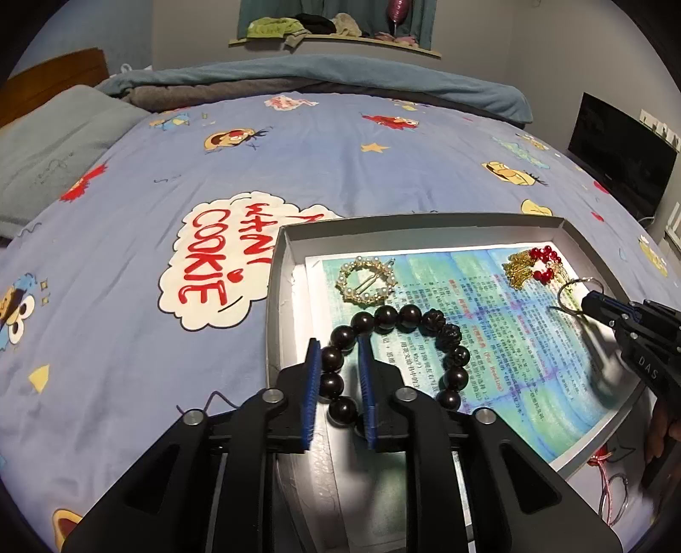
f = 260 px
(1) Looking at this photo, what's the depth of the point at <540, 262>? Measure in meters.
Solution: roughly 0.201 meters
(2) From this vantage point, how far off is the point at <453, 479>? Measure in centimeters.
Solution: roughly 4.4 centimeters
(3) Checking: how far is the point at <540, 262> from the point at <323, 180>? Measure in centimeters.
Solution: roughly 24.7 centimeters
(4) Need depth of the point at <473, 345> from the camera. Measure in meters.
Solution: roughly 0.148 meters
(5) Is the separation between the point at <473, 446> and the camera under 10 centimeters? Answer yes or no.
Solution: yes
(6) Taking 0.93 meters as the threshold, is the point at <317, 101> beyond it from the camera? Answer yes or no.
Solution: no
